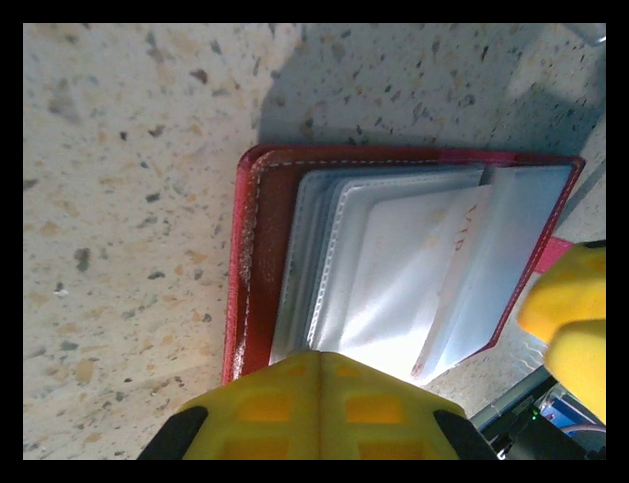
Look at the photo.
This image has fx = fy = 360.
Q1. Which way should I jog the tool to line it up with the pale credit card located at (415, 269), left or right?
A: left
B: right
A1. B

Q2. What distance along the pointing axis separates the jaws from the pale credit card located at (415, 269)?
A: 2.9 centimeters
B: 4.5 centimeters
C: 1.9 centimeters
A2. C

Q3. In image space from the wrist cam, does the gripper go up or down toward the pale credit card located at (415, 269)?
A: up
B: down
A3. A

